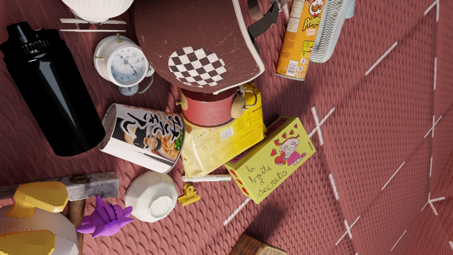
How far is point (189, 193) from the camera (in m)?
0.77
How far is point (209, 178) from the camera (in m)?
0.80
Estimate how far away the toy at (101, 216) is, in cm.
58.5
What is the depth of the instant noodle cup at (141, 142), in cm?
59.9
